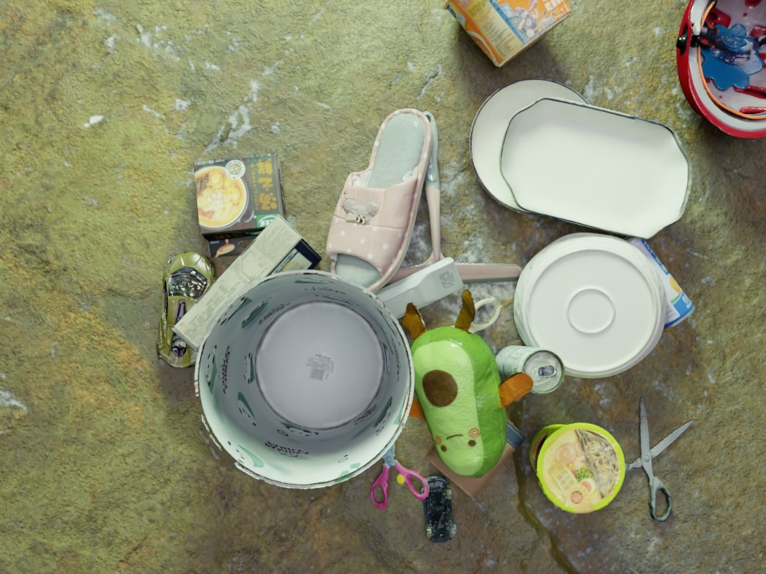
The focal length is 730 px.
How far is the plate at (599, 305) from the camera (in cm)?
99.4
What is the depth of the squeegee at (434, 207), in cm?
101.7
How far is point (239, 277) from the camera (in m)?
0.899
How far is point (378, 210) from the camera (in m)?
0.958
